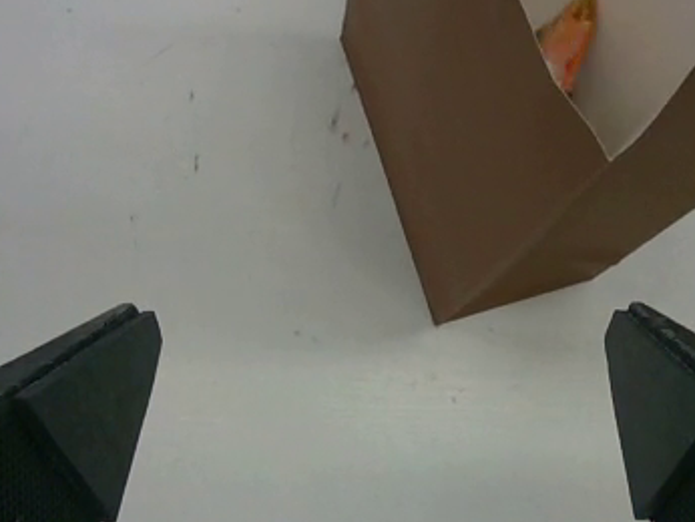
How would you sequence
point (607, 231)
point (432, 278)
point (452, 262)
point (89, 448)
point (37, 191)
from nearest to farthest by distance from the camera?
point (89, 448) < point (607, 231) < point (452, 262) < point (432, 278) < point (37, 191)

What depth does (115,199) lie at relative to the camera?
1.639 ft

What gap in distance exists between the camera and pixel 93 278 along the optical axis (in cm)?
48.6

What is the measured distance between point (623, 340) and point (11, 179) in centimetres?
44.3

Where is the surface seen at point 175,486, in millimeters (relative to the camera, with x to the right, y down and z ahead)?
(-96, 127, 455)

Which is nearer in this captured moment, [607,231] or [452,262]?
[607,231]

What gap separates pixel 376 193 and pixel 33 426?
1.330 ft

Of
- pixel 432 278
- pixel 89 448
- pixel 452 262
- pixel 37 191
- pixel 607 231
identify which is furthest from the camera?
pixel 37 191

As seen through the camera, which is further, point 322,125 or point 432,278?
point 322,125

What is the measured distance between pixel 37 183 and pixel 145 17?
0.134 m

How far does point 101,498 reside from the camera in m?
0.137

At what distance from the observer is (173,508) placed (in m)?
0.452

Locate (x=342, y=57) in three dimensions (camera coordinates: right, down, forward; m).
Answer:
(-0.003, -0.140, 0.534)

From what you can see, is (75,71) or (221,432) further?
(75,71)

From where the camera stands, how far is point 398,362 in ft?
1.570

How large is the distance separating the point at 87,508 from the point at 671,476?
9.4 centimetres

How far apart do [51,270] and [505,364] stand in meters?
0.281

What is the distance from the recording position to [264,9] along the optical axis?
21.31 inches

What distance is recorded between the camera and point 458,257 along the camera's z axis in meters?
0.398

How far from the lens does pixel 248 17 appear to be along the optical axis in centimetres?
53.9

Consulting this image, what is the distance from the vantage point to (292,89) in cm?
52.5

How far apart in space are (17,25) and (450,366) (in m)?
0.361

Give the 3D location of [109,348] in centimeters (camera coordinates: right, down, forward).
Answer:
(-4.1, 1.5, 14.0)
